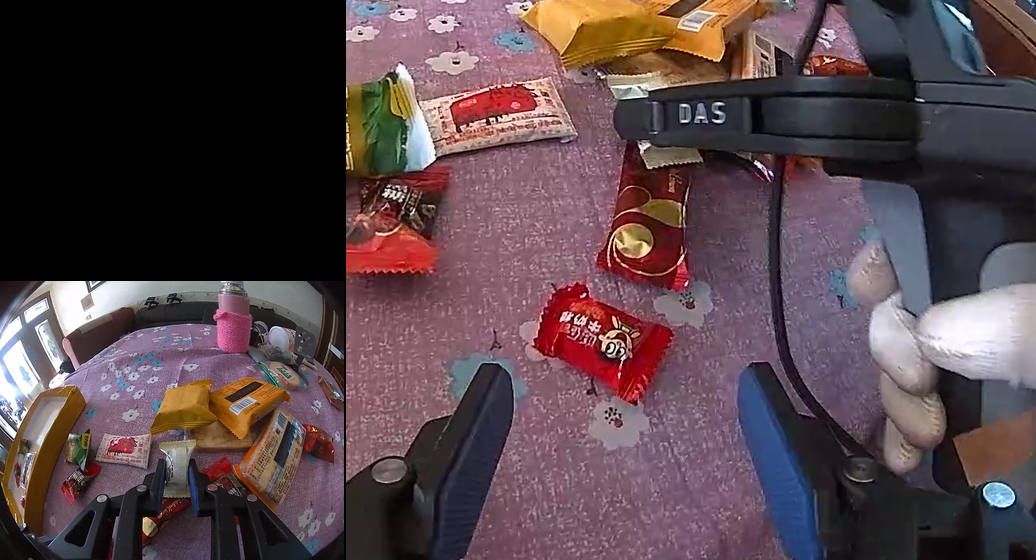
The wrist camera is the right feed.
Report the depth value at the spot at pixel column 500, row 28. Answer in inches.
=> 9.8
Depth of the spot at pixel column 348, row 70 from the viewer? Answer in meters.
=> 0.190
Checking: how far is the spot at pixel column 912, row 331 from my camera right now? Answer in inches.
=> 5.3
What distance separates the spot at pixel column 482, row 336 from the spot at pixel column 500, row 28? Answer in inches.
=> 7.8
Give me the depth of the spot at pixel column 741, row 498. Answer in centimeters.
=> 15.4
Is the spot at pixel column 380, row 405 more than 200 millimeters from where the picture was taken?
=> nope
